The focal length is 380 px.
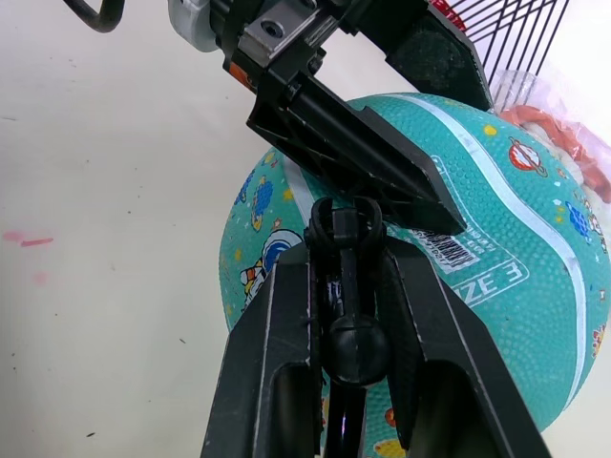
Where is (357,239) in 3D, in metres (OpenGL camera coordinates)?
(0.012, -0.003, -0.087)

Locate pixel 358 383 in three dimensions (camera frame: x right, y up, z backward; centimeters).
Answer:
(1.0, -2.9, -6.9)

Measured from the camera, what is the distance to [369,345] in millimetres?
71

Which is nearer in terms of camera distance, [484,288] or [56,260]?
[484,288]

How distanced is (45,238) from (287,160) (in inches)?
6.71

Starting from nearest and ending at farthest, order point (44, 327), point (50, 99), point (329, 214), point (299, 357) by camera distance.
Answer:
point (299, 357) < point (329, 214) < point (44, 327) < point (50, 99)

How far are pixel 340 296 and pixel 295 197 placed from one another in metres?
0.05

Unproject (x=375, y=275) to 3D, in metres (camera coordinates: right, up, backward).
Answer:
(0.016, -0.011, -0.089)

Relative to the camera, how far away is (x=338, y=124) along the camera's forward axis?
0.366 feet

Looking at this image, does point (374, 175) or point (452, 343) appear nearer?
point (452, 343)

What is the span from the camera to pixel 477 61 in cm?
13.9

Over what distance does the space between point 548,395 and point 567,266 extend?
1.43 inches

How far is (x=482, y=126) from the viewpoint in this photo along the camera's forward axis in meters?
0.13

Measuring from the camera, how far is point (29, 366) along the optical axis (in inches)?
7.08

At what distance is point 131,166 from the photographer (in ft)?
0.89

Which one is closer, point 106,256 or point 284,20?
point 284,20

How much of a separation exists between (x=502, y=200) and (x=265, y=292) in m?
0.08

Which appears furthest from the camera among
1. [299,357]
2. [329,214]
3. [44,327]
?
[44,327]

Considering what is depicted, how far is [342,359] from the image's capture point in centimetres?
7.0

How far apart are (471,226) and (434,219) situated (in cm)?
1.2

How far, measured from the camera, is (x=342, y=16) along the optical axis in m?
0.13

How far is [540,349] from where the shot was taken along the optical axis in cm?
10.0
